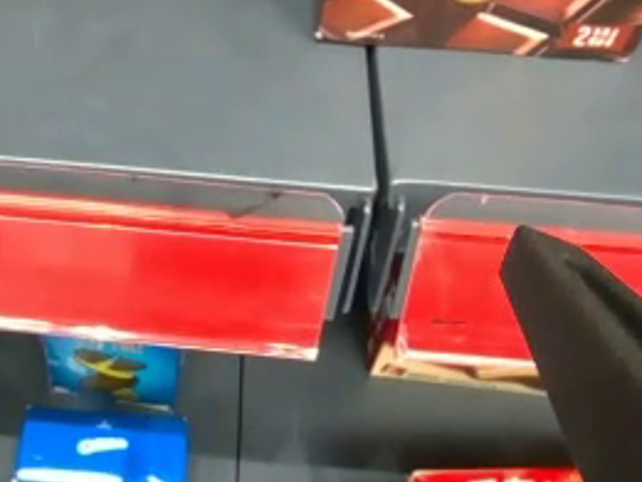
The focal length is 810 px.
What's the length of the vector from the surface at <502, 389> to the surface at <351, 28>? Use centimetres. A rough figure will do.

It comes to 46 centimetres.

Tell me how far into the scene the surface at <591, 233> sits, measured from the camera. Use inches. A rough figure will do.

Roughly 8 inches.

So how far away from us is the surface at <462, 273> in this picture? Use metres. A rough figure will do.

Roughly 0.21 metres.

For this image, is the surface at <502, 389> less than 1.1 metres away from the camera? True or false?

True.

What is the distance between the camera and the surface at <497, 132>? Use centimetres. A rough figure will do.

Estimated at 23 centimetres.

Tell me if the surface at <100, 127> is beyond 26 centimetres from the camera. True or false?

False.

